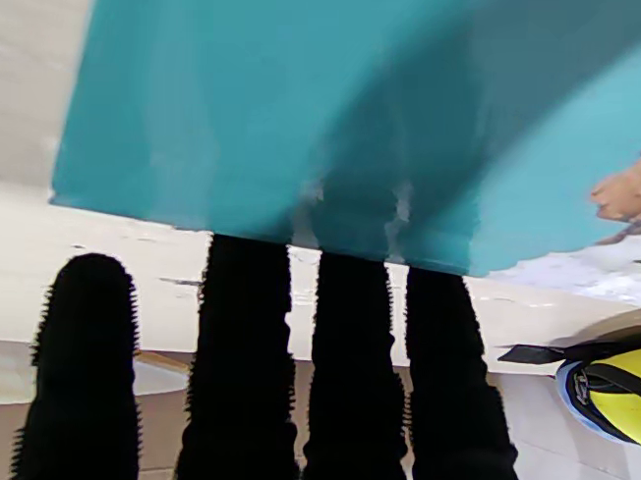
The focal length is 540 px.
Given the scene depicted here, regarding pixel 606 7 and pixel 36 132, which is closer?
pixel 606 7

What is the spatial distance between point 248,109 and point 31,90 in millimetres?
37

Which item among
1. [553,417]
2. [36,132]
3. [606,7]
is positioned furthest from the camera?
[553,417]

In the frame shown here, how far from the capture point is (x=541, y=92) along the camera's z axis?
70 mm

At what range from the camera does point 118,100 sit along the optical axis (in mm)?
87

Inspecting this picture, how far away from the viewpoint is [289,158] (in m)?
0.094

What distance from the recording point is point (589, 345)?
1.098 ft

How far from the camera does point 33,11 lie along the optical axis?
0.072m

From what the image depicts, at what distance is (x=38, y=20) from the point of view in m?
0.074

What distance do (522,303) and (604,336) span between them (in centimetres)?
11.5

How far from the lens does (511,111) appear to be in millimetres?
75

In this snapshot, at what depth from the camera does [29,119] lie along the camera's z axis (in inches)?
3.93

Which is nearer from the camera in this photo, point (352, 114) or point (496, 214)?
point (352, 114)

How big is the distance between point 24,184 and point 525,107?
0.359 feet

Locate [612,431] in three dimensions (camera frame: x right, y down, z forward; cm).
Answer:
(17.4, 11.4, 31.0)

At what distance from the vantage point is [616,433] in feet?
1.013

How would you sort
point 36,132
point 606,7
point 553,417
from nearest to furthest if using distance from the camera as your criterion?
point 606,7
point 36,132
point 553,417

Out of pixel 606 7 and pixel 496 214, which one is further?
pixel 496 214

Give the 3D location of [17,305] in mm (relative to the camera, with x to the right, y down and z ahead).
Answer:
(-145, 31, 279)

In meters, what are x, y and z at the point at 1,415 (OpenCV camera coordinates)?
(-0.263, 0.145, 0.487)

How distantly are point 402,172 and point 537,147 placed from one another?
0.078 ft

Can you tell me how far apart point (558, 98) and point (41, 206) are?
0.405 ft
